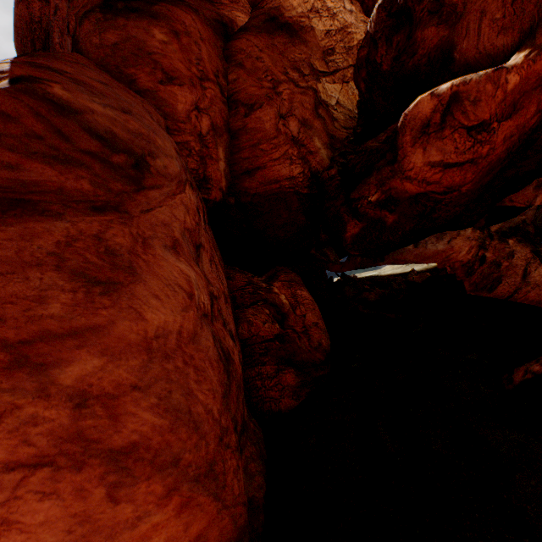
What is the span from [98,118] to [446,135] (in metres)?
11.6

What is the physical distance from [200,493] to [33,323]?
547cm

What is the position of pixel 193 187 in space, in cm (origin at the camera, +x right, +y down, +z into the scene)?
(-363, -391, 1270)

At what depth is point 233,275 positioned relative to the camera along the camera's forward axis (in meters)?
15.5

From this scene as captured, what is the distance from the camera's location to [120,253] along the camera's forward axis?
762 centimetres

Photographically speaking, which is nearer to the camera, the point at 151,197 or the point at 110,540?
the point at 110,540

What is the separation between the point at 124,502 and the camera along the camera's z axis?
562 cm

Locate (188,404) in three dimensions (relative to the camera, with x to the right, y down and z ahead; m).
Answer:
(-2.15, 3.47, 7.04)

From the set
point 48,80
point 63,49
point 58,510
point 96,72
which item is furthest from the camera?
point 63,49

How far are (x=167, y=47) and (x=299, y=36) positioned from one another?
26.6ft

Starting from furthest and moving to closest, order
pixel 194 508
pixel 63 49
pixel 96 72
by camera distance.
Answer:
pixel 63 49, pixel 96 72, pixel 194 508

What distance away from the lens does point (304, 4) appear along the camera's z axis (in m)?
16.2

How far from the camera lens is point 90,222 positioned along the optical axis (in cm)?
758

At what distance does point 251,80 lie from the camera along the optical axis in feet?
49.2

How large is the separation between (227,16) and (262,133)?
6615 mm

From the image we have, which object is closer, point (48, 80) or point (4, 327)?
point (4, 327)

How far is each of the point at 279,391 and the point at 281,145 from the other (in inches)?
517

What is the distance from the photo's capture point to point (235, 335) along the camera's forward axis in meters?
12.4

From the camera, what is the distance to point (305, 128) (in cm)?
1592

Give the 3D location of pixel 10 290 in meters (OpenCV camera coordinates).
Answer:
(-5.47, 0.42, 5.69)

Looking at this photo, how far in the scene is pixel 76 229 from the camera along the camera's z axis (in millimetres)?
7277

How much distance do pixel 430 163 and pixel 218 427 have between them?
11177 mm

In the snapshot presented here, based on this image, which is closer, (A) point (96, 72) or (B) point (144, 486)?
(B) point (144, 486)
